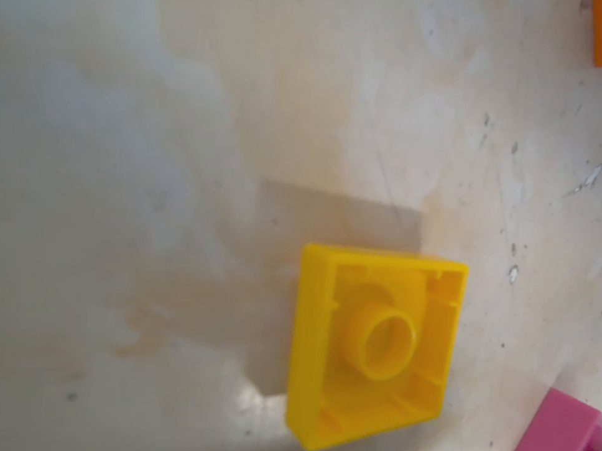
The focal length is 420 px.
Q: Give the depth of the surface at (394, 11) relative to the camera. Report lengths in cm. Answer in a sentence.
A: Relative to the camera, the surface at (394, 11) sits at a depth of 8 cm.
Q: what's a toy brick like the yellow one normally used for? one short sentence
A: It's used for building things by snapping it together with other bricks.
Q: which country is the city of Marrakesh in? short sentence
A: Marrakesh is in Morocco.
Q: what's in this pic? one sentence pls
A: A hollow yellow toy block sits on a worn, pale surface, with bits of a pink object and an orange object showing at the right side of the frame.
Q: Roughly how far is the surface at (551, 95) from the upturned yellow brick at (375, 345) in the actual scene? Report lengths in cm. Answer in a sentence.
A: Going straight from the surface at (551, 95) to the upturned yellow brick at (375, 345) covers 8 cm.
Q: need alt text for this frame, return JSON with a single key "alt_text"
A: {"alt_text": "A yellow toy brick lying with its hollow side up on a scuffed pale surface, with parts of pink and orange objects at the right edge"}
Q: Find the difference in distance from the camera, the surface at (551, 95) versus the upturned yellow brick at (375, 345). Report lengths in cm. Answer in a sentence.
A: Relative to the camera, the surface at (551, 95) is deeper than the upturned yellow brick at (375, 345) by 3 cm.
